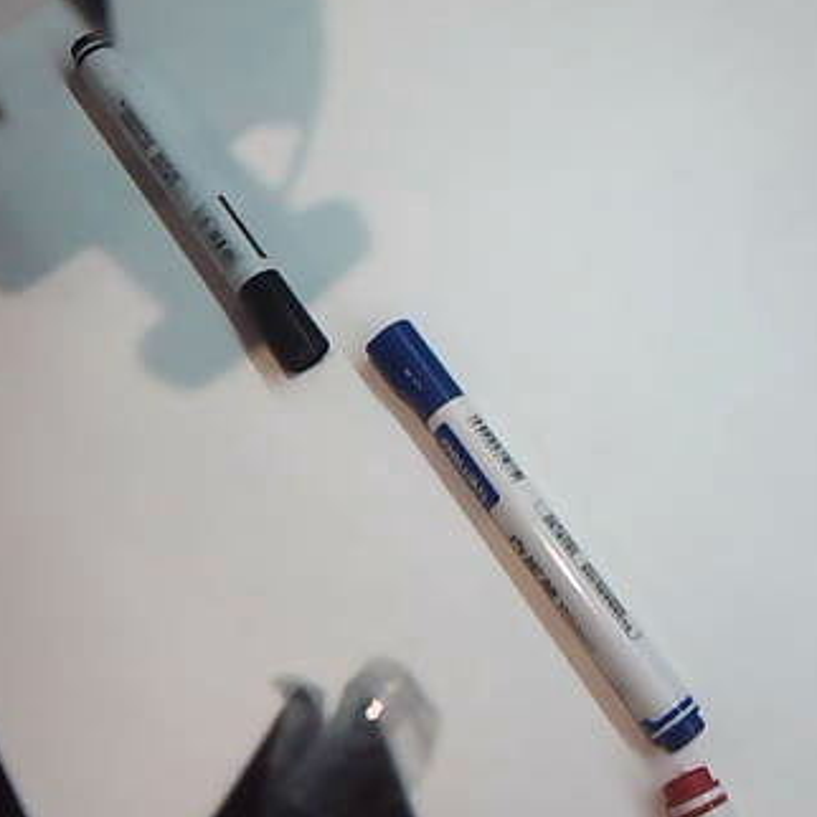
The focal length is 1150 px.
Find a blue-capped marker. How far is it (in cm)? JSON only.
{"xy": [567, 574], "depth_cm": 32.4}
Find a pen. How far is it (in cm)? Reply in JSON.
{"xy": [138, 112], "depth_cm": 38.7}
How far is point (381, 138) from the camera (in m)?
0.404
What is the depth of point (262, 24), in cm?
42.4
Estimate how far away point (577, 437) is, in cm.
35.8
